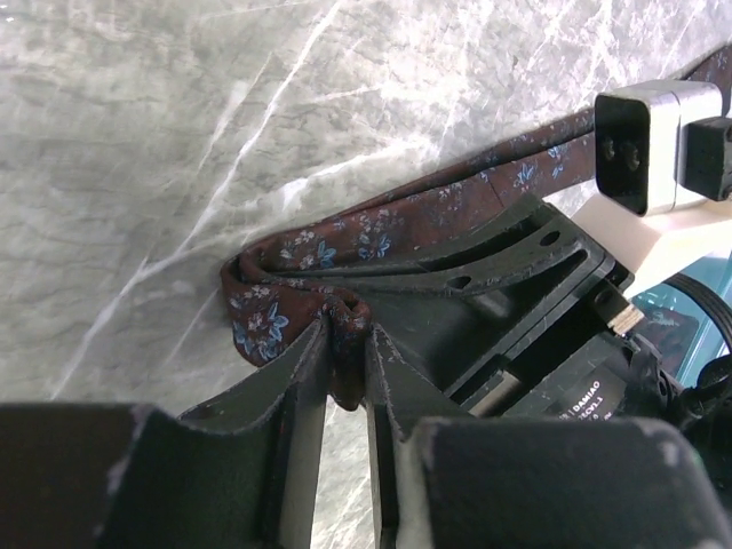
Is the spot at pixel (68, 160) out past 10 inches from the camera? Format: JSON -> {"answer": false}
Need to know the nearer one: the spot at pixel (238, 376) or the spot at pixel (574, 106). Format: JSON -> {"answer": "spot at pixel (238, 376)"}
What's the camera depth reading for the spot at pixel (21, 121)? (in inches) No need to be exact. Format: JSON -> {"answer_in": 5}
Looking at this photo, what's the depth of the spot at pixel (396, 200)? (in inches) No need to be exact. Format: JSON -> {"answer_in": 8}
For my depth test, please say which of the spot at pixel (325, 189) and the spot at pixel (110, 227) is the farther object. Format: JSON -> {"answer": "spot at pixel (325, 189)"}
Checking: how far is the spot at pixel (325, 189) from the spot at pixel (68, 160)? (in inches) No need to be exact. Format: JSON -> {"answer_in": 4}
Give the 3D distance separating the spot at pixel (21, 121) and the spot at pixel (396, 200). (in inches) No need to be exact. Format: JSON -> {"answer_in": 6}
